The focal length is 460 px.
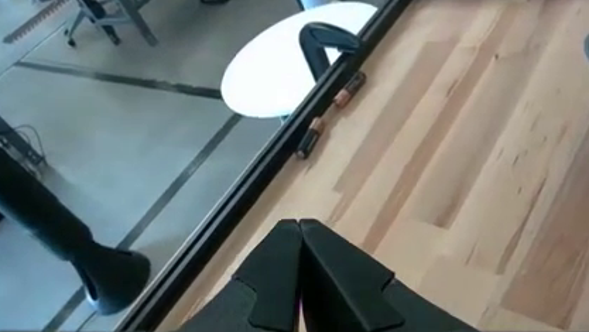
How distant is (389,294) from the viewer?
0.07 metres

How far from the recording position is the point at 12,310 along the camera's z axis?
1.86 meters

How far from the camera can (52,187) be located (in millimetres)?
2454

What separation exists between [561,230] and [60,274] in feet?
6.63

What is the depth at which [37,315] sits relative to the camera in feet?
5.79

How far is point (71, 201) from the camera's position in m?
2.29

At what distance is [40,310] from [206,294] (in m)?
1.75

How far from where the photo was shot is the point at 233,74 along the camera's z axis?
108.3 centimetres

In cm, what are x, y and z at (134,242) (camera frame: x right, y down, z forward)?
(-66.8, 31.9, 187.0)

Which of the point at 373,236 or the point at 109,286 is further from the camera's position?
the point at 109,286

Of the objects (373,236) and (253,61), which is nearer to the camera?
(373,236)

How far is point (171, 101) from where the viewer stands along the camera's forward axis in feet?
8.62

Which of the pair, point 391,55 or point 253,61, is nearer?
point 391,55

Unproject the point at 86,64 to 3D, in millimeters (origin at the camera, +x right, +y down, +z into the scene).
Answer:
(-1697, -830, 3607)

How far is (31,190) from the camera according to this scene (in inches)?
52.16

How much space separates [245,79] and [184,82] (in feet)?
5.88

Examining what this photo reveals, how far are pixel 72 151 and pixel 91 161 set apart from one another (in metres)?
0.27

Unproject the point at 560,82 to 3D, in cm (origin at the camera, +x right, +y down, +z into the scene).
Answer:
(23.1, -7.3, 41.3)

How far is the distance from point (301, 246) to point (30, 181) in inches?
58.04

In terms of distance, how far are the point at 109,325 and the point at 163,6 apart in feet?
9.93

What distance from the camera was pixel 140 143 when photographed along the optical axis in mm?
2422

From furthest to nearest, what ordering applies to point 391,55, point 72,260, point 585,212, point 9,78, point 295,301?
point 9,78, point 72,260, point 391,55, point 585,212, point 295,301

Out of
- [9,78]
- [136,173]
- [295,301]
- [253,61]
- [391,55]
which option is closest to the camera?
[295,301]
